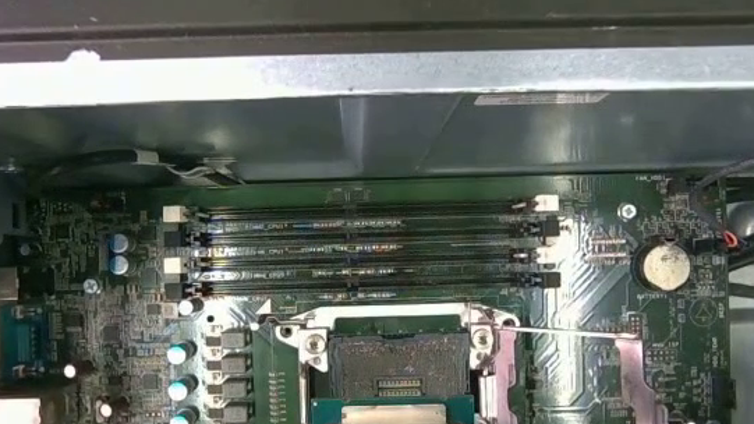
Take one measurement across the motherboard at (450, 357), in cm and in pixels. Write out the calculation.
Real size: about 30.7 cm
Edges: (2, 365), (728, 353)
Size in pixels = sqrt((728 - 2)^2 + (365 - 353)^2) = 726 px
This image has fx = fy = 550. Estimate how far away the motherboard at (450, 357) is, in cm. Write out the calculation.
Depth = focal length * real size / size in pixels = 550 * 30.7 / 726 = 23.3 cm
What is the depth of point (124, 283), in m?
0.236
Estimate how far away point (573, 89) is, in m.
0.087
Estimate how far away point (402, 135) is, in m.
0.165
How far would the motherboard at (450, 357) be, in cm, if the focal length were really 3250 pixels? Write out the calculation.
Depth = focal length * real size / size in pixels = 3250 * 30.7 / 726 = 137.4 cm
